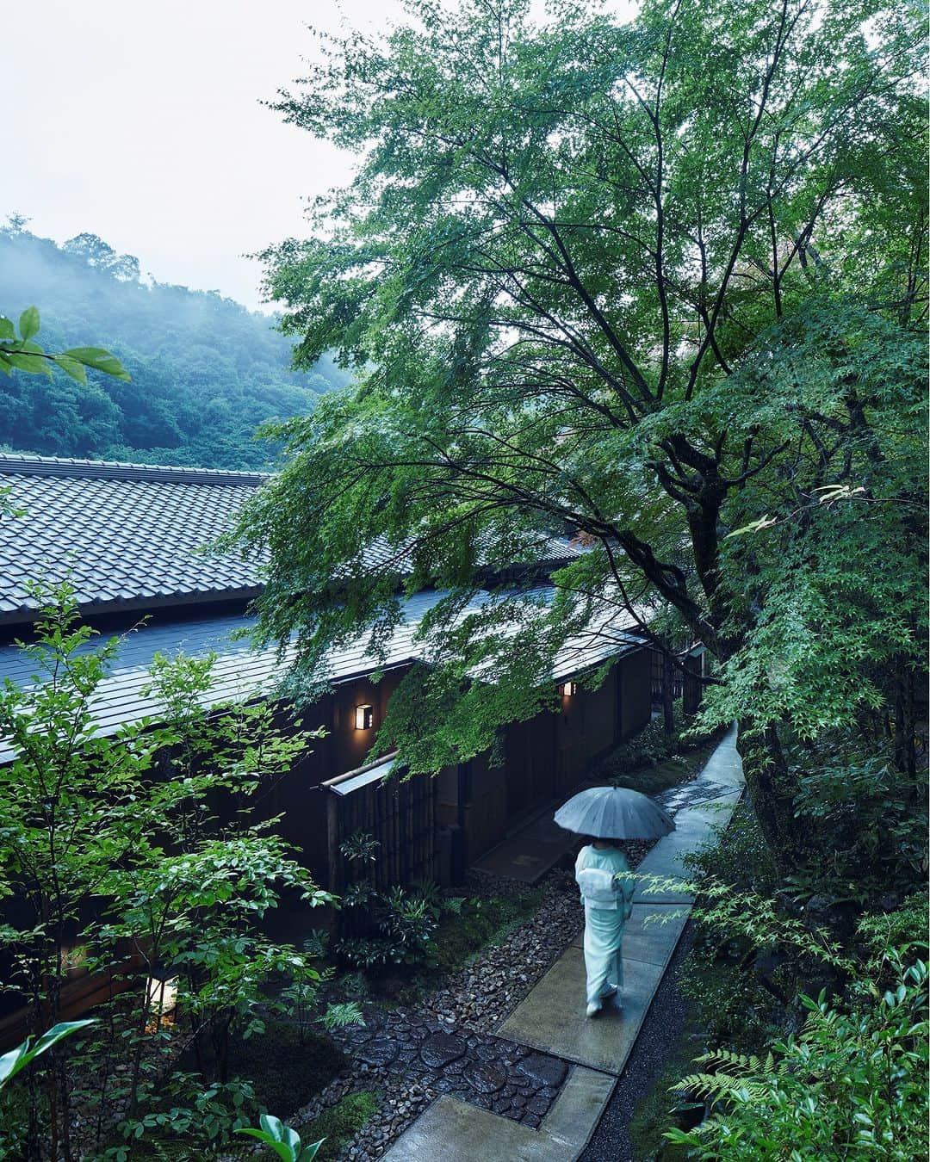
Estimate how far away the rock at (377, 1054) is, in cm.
551.2
